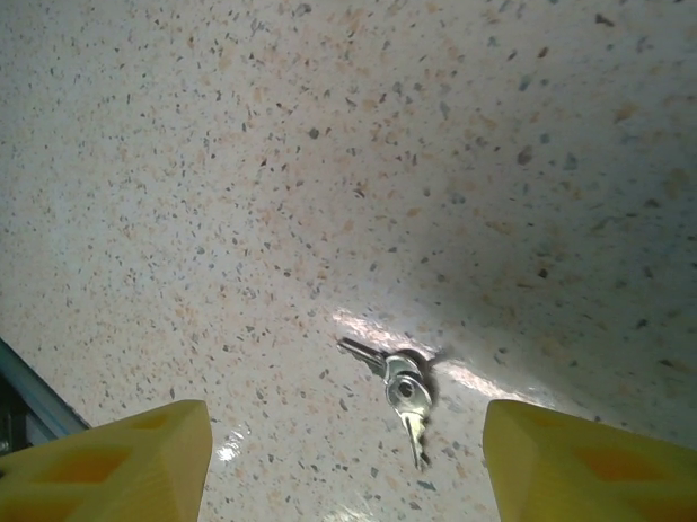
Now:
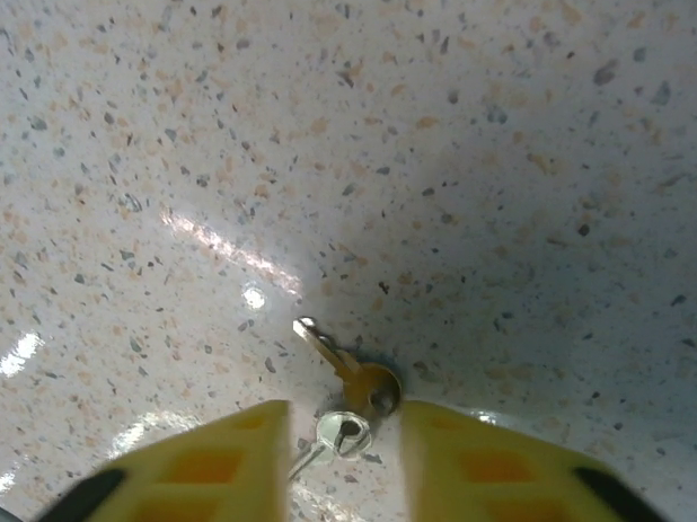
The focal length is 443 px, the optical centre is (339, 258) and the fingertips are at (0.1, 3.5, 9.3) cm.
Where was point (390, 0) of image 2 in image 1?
[376, 140]
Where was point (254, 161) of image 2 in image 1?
[314, 255]
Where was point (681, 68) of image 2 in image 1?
[578, 143]
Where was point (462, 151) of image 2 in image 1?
[441, 228]
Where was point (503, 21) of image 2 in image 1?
[447, 137]
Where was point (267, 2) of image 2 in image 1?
[310, 156]
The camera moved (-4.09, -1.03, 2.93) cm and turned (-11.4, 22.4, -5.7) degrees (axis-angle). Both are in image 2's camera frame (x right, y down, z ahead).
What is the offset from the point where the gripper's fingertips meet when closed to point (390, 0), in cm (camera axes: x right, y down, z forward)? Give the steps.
Same point in image 1: (376, 140)
Lens distortion: small
Corrected for the turn = (376, 140) rotated by (11.4, -22.4, 5.7) degrees = (212, 26)
Shift in x = 212 - 390 = -178 px
Pixels from centre = 212 - 339 = -127 px
Depth = (focal length * move right - pixels from centre * move ahead) / shift = (443 * (-4.09) - (-127) * 2.93) / (-178) = (-1811.87 - (-372.11)) / (-178) = -1439.76 / (-178) = 8.1 cm
Right of the camera = (x - centre x) * depth / focal length = (390 - 339) * 8.1 / 443 = 0.9 cm
Down from the camera = (y - centre y) * depth / focal length = (0 - 258) * 8.1 / 443 = -4.7 cm
From the fingertips = (right, down, depth) - fingertips = (0.9, -4.7, 8.1) - (0.1, 3.5, 9.3) = (0.8, -8.2, -1.2) cm
Between the fingers? no
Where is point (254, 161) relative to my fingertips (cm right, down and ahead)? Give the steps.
Same point in image 1: (314, 255)
Lens distortion: small
Corrected for the turn = (314, 255) rotated by (11.4, -22.4, 5.7) degrees = (129, 147)
Shift in x = 129 - 254 = -125 px
Pixels from centre = 129 - 339 = -210 px
Depth = (focal length * move right - pixels from centre * move ahead) / shift = (443 * (-4.09) - (-210) * 2.93) / (-125) = (-1811.87 - (-615.3)) / (-125) = -1196.57 / (-125) = 9.6 cm
Right of the camera = (x - centre x) * depth / focal length = (254 - 339) * 9.6 / 443 = -1.8 cm
Down from the camera = (y - centre y) * depth / focal length = (161 - 258) * 9.6 / 443 = -2.1 cm
From the fingertips = (right, down, depth) - fingertips = (-1.8, -2.1, 9.6) - (0.1, 3.5, 9.3) = (-1.9, -5.6, 0.3) cm
Between the fingers? no
